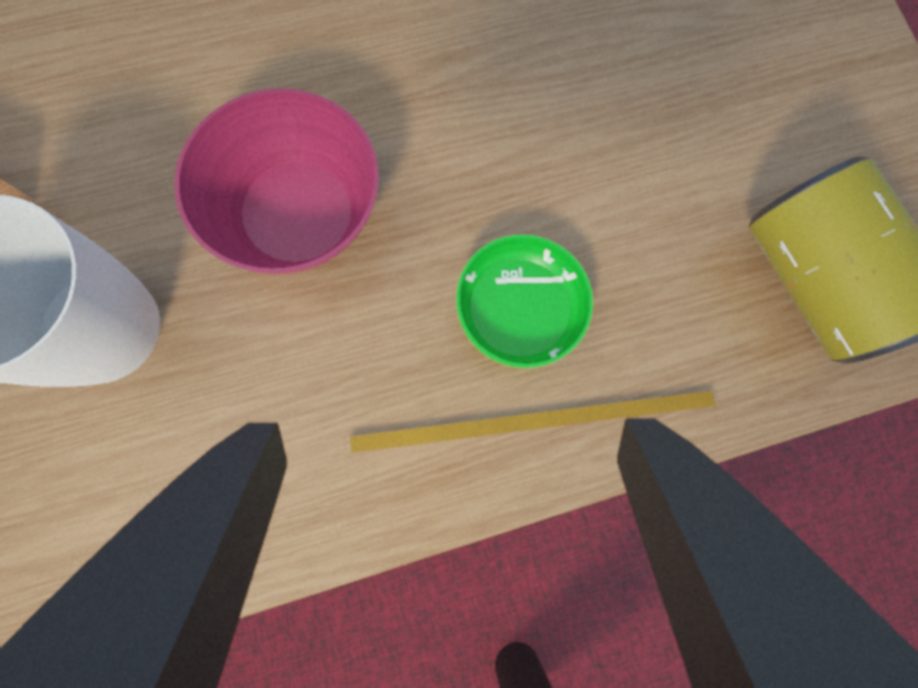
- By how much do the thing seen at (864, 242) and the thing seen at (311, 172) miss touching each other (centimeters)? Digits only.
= 24
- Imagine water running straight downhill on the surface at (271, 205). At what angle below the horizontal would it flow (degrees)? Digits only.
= 0
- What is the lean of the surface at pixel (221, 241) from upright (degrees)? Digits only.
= 24
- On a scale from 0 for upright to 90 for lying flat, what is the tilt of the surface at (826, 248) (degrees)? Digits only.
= 38
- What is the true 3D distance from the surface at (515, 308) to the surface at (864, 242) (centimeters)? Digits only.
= 20
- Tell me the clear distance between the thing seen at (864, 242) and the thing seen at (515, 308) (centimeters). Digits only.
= 12
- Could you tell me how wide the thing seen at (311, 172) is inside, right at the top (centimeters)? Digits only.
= 11
